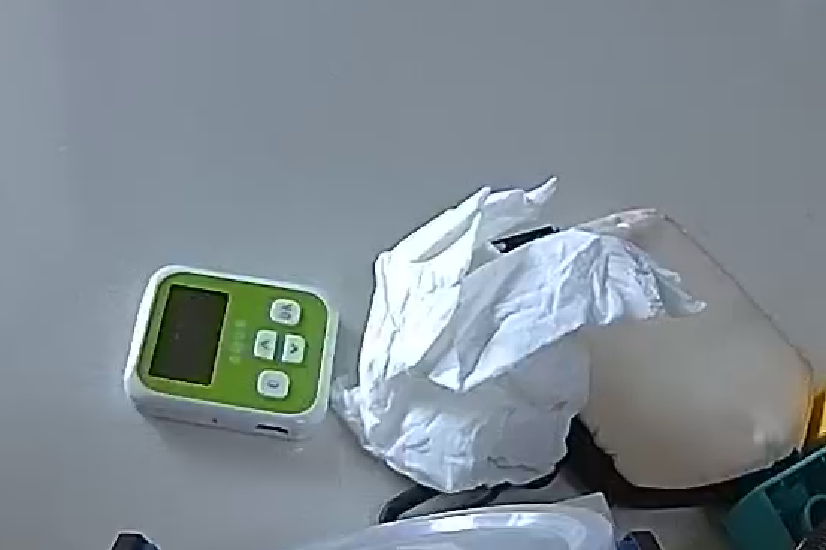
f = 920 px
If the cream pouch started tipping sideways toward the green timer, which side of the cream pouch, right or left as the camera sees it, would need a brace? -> left
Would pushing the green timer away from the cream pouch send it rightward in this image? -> no
